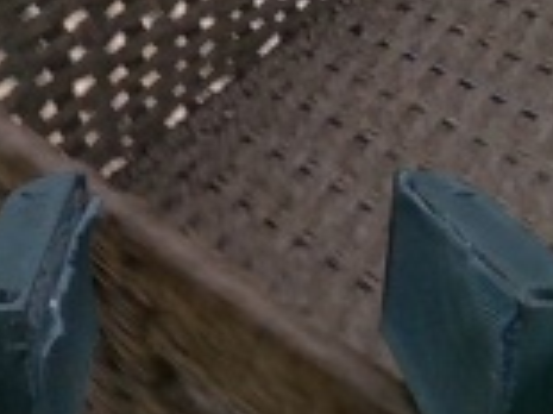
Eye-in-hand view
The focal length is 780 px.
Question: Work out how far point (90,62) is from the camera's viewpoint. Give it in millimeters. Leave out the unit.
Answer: 219

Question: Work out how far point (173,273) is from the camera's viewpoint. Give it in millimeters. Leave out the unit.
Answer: 107

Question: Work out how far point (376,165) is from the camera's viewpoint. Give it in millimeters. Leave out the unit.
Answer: 272

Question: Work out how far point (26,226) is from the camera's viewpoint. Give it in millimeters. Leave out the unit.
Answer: 85

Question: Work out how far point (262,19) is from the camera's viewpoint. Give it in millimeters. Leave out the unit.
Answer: 280

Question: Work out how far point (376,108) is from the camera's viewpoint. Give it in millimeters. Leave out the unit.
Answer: 288

